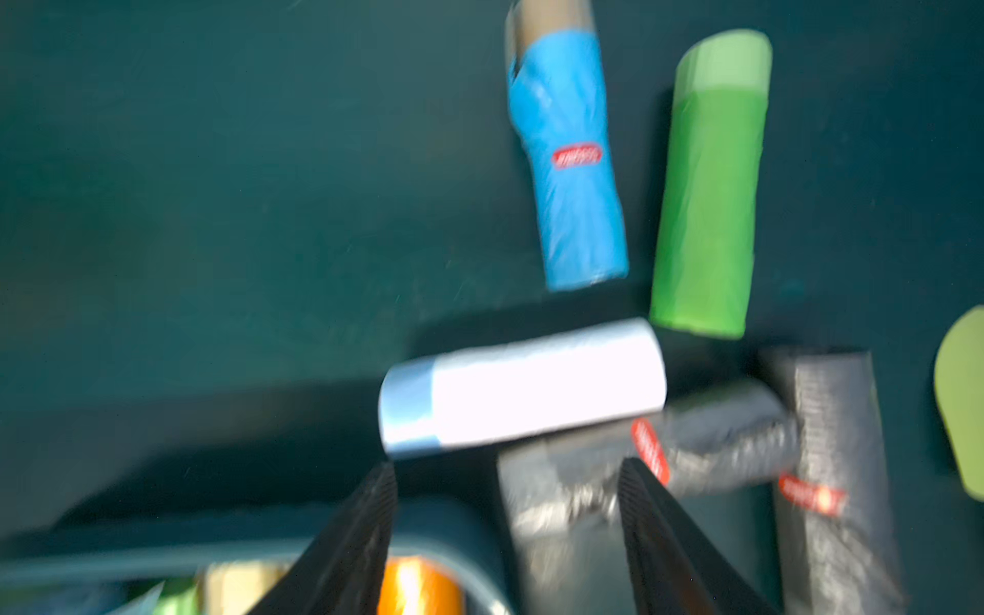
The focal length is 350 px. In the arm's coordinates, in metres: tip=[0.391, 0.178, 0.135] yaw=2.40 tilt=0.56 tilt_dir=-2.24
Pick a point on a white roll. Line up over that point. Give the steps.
White roll: at (476, 395)
Where the gripper would land: (508, 415)
Error right in the picture ≈ -0.016 m
Error up in the picture ≈ 0.010 m
Picture right, in the arm's axes = (cos(yaw), sin(yaw)) = (cos(2.40), sin(2.40)) = (-0.737, 0.675)
Picture up, in the arm's axes = (-sin(yaw), cos(yaw)) = (-0.675, -0.737)
Move = error right · picture right + error up · picture up = -0.016 · (-0.737, 0.675) + 0.010 · (-0.675, -0.737) = (0.005, -0.018) m
Goal = tip + move = (0.391, 0.178) + (0.005, -0.018) = (0.396, 0.160) m
Distance to move = √(0.005² + (-0.018)²) = 0.019 m
Lined up to begin with (within 0.02 m)? 0.019 < 0.02, so yes
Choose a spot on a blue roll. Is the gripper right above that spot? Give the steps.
Blue roll: at (558, 109)
Where the gripper would land: (508, 415)
Error right in the picture ≈ 0.027 m
Error up in the picture ≈ 0.148 m
Picture right, in the arm's axes = (cos(yaw), sin(yaw)) = (cos(2.40), sin(2.40)) = (-0.737, 0.675)
Picture up, in the arm's axes = (-sin(yaw), cos(yaw)) = (-0.675, -0.737)
Move = error right · picture right + error up · picture up = 0.027 · (-0.737, 0.675) + 0.148 · (-0.675, -0.737) = (-0.120, -0.091) m
Goal = tip + move = (0.391, 0.178) + (-0.120, -0.091) = (0.271, 0.087) m
Distance to move = √((-0.120)² + (-0.091)²) = 0.151 m
Lined up (within 0.02 m)? 0.151 ≥ 0.02, so no
